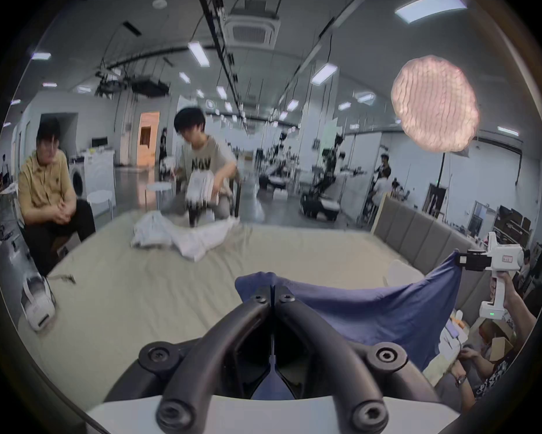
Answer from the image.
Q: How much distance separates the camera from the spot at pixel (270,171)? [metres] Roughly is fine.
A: 4.21 m
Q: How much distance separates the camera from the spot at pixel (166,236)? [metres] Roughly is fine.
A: 0.71 m
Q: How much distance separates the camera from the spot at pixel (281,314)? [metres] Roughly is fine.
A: 0.08 m
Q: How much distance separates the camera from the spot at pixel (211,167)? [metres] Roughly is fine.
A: 1.13 m
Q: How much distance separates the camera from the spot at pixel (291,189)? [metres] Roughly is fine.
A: 4.25 m
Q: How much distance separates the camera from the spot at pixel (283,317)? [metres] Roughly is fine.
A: 0.08 m
